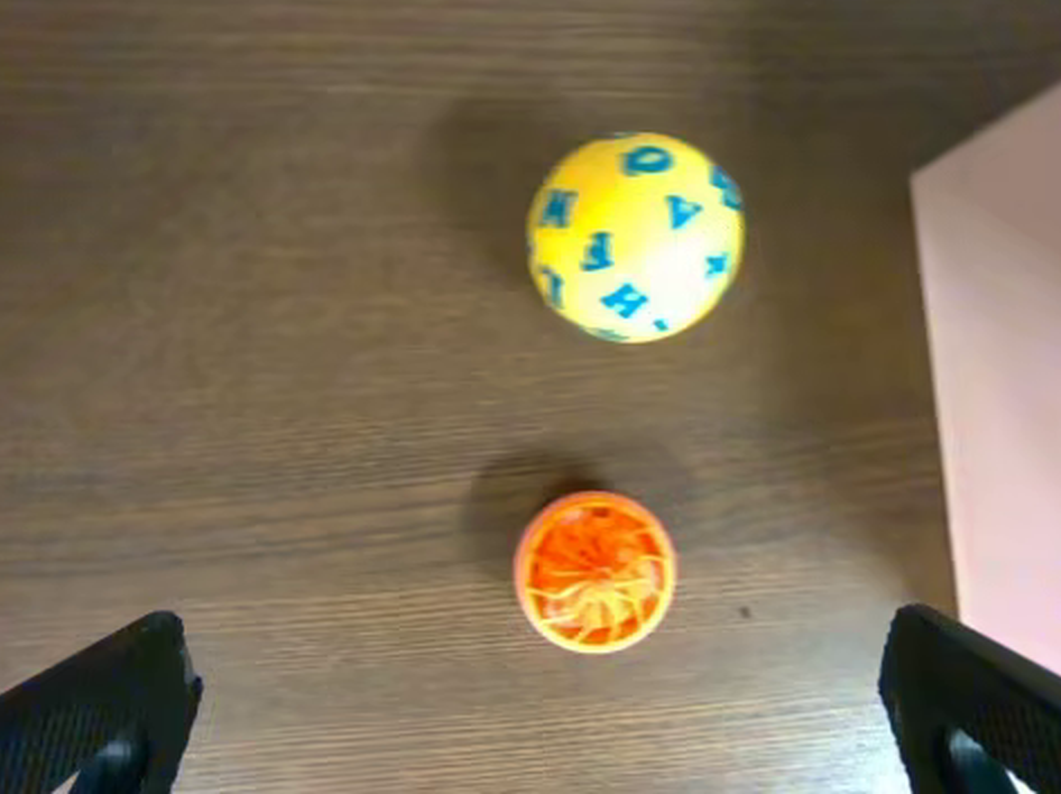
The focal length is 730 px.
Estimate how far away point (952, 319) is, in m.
0.26
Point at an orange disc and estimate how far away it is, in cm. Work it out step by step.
Pixel: (595, 566)
Endpoints: (514, 571), (674, 571)
Size in the image = 674 - 514 = 160 px
Actual size ~ 5.2 cm
Depth = focal length * actual size / size in the image = 730 * 5.2 / 160 = 23.7 cm
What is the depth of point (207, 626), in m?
0.25
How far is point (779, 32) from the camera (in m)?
0.28
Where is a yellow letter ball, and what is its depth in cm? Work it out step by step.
Pixel: (635, 218)
Endpoints: (530, 237), (741, 237)
Size in the image = 741 - 530 = 211 px
Actual size ~ 6.3 cm
Depth = focal length * actual size / size in the image = 730 * 6.3 / 211 = 21.8 cm
